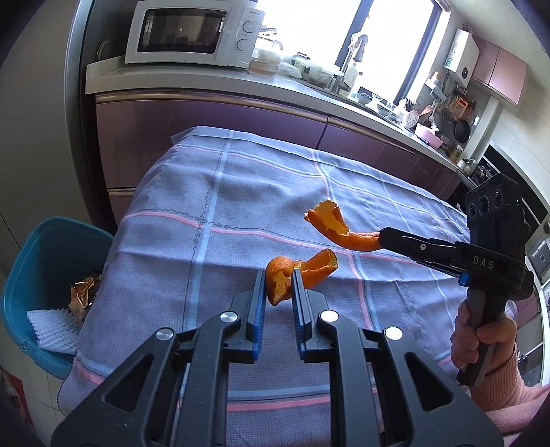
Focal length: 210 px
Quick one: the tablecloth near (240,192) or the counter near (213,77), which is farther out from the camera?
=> The counter
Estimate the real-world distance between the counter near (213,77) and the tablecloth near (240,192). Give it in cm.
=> About 40 centimetres
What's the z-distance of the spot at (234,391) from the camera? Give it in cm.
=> About 11 centimetres
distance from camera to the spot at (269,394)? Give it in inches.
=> About 4 inches
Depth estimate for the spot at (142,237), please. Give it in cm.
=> About 16 centimetres
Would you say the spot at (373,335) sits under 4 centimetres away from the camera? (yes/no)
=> No
